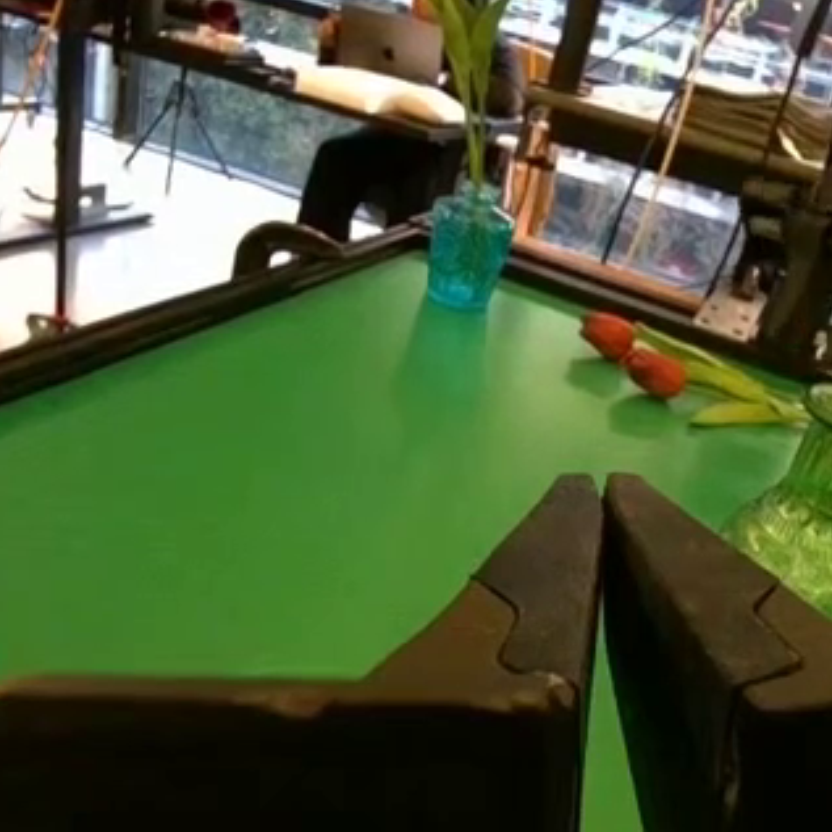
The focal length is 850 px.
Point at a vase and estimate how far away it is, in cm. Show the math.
Location: (468, 216)
Edges: (466, 309), (474, 188)
Apparent span = √((474 − 466)² + (309 − 188)²) = 121 px
Physical span ≈ 10.2 cm
Depth = focal length × physical span / apparent span = 850 × 10.2 / 121 = 71.7 cm
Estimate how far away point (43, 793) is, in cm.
3.5
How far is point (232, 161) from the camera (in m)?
4.013
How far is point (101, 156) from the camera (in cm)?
392.2
